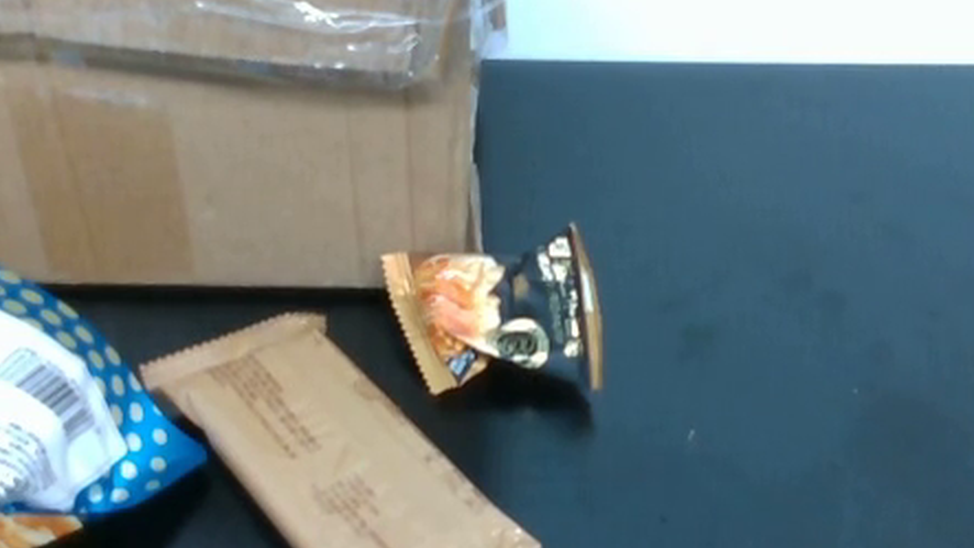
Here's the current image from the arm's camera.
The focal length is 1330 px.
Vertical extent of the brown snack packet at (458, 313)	4 centimeters
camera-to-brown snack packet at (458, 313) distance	47 centimeters
